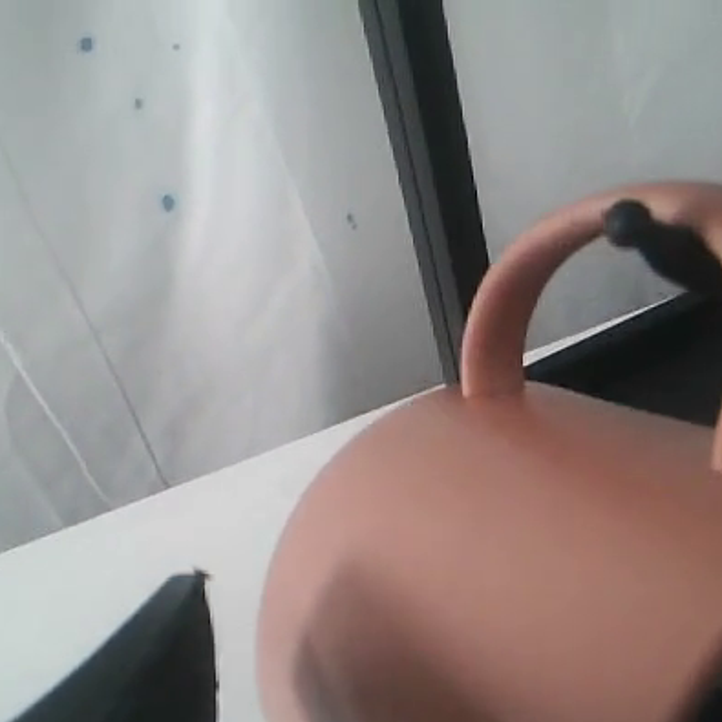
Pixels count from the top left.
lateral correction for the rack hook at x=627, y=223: Right
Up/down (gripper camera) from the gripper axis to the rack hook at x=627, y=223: Up
